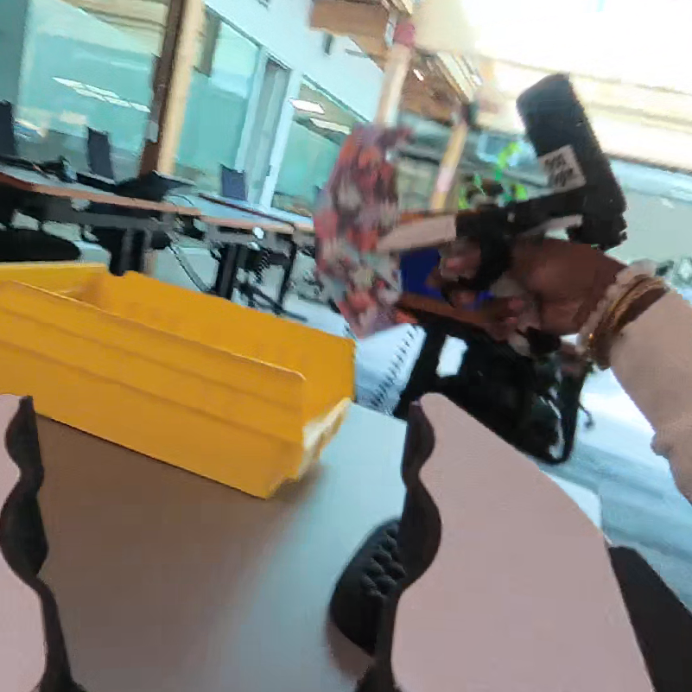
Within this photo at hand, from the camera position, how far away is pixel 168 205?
3.131 m

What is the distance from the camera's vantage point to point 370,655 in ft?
1.163

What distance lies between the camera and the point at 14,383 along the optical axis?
525 mm

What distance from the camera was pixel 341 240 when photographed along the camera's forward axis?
52.7 cm
